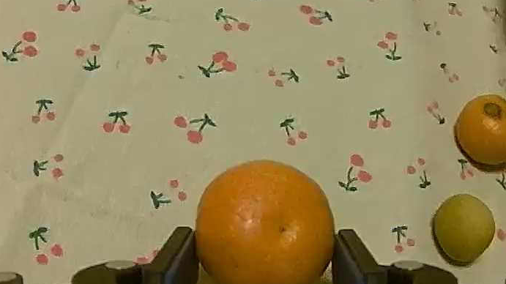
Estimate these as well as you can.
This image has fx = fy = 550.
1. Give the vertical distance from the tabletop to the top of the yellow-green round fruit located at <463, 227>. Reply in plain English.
It reaches 22 millimetres.
